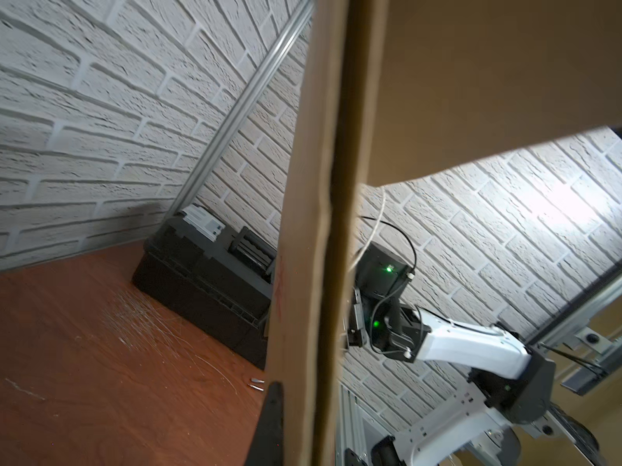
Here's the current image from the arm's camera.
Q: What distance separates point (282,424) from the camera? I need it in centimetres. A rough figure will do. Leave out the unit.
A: 7
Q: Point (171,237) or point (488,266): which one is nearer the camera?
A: point (171,237)
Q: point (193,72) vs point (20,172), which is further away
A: point (193,72)
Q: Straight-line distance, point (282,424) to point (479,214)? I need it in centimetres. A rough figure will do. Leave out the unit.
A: 81
